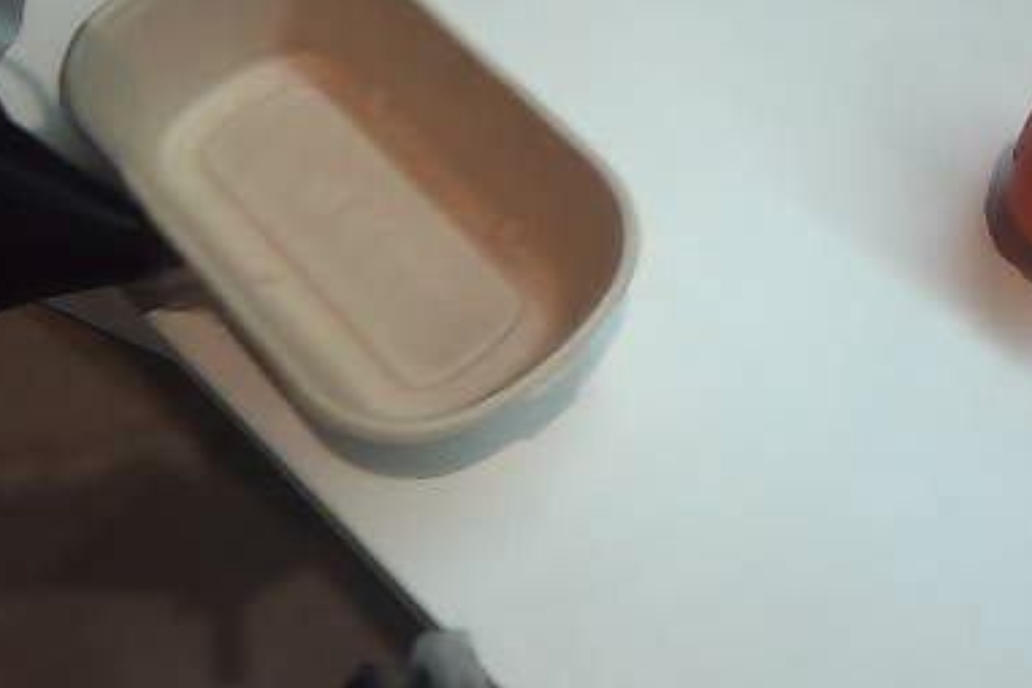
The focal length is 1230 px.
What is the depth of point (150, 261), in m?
0.368
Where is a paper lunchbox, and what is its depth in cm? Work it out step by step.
Location: (586, 196)
Opposite edges: (214, 296), (495, 71)
Size in the image = sqrt((495 - 214)^2 + (296 - 71)^2) = 360 px
Actual size ≈ 11.4 cm
Depth = focal length * actual size / size in the image = 1230 * 11.4 / 360 = 39.0 cm
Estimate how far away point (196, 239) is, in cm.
39.3
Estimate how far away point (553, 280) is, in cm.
39.7
